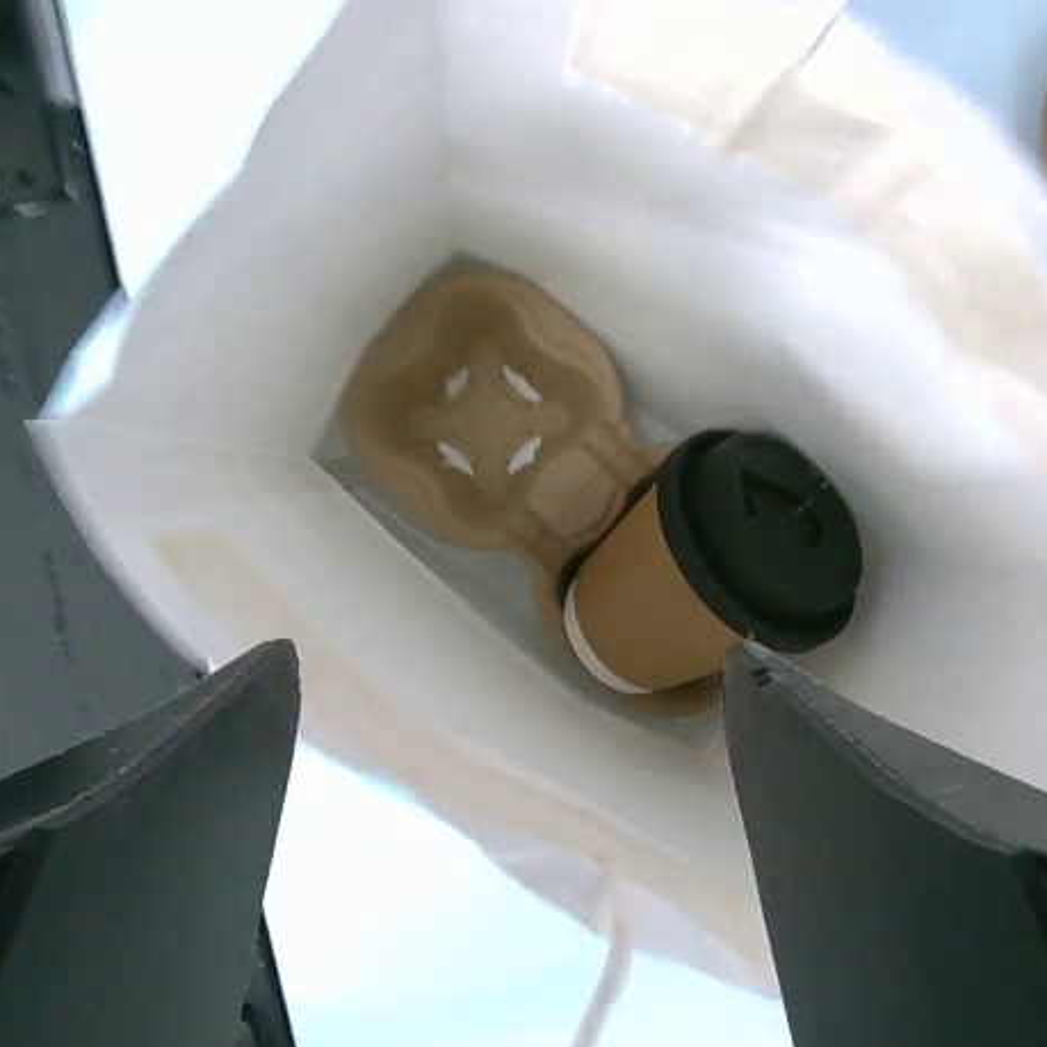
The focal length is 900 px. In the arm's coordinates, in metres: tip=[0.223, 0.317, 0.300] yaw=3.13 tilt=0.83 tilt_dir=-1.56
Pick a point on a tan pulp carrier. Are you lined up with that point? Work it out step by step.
Tan pulp carrier: pixel (473, 436)
Spot straight below the gripper: (528, 559)
Error right in the picture ≈ -0.026 m
Error up in the picture ≈ 0.055 m
Picture right, in the arm's axes = (cos(yaw), sin(yaw)) = (cos(3.13), sin(3.13)) = (-1.000, 0.012)
Picture up, in the arm's axes = (-sin(yaw), cos(yaw)) = (-0.012, -1.000)
Move = error right × picture right + error up × picture up = -0.026 × (-1.000, 0.012) + 0.055 × (-0.012, -1.000) = (0.025, -0.055) m
New position = tip + move = (0.223, 0.317) + (0.025, -0.055) = (0.248, 0.262) m
Length of the move = √(0.025² + (-0.055)²) = 0.060 m
Lined up (within 0.02 m)? 0.060 ≥ 0.02, so no
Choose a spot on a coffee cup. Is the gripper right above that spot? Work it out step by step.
Coffee cup: pixel (644, 603)
Spot straight below the gripper: (528, 559)
Error right in the picture ≈ 0.045 m
Error up in the picture ≈ -0.014 m
Picture right, in the arm's axes = (cos(yaw), sin(yaw)) = (cos(3.13), sin(3.13)) = (-1.000, 0.012)
Picture up, in the arm's axes = (-sin(yaw), cos(yaw)) = (-0.012, -1.000)
Move = error right × picture right + error up × picture up = 0.045 × (-1.000, 0.012) + (-0.014) × (-0.012, -1.000) = (-0.045, 0.015) m
New position = tip + move = (0.223, 0.317) + (-0.045, 0.015) = (0.178, 0.332) m
Length of the move = √((-0.045)² + 0.015²) = 0.047 m
Lined up (within 0.02 m)? 0.047 ≥ 0.02, so no
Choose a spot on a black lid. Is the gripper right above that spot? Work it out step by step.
Black lid: pixel (763, 537)
Spot straight below the gripper: (528, 559)
Error right in the picture ≈ 0.086 m
Error up in the picture ≈ 0.012 m
Picture right, in the arm's axes = (cos(yaw), sin(yaw)) = (cos(3.13), sin(3.13)) = (-1.000, 0.012)
Picture up, in the arm's axes = (-sin(yaw), cos(yaw)) = (-0.012, -1.000)
Move = error right × picture right + error up × picture up = 0.086 × (-1.000, 0.012) + 0.012 × (-0.012, -1.000) = (-0.086, -0.011) m
New position = tip + move = (0.223, 0.317) + (-0.086, -0.011) = (0.137, 0.306) m
Length of the move = √((-0.086)² + (-0.011)²) = 0.087 m
Lined up (within 0.02 m)? 0.087 ≥ 0.02, so no
